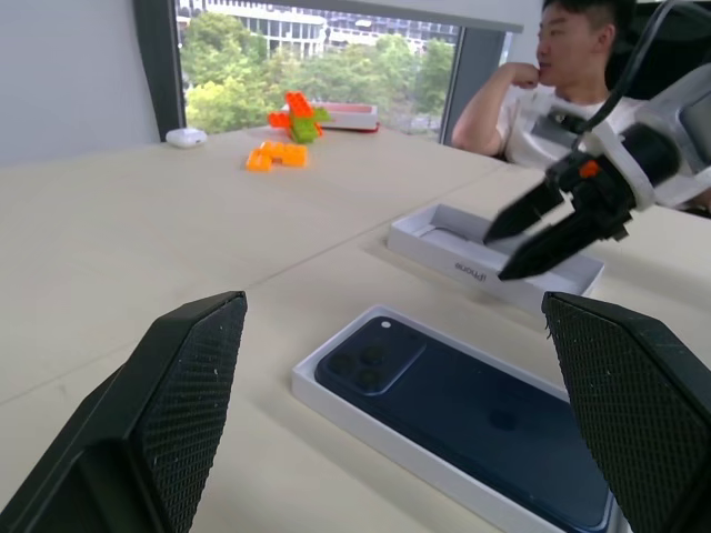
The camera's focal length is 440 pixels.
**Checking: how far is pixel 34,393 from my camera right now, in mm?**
The camera is 237 mm from pixel 34,393.

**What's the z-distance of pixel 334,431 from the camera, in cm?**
That's 23.4 cm.

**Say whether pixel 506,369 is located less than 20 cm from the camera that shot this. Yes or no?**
no

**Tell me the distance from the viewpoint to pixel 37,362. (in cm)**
That's 25.6 cm.

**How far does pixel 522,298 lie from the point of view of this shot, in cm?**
Around 34.5 cm.

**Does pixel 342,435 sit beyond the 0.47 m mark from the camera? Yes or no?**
no

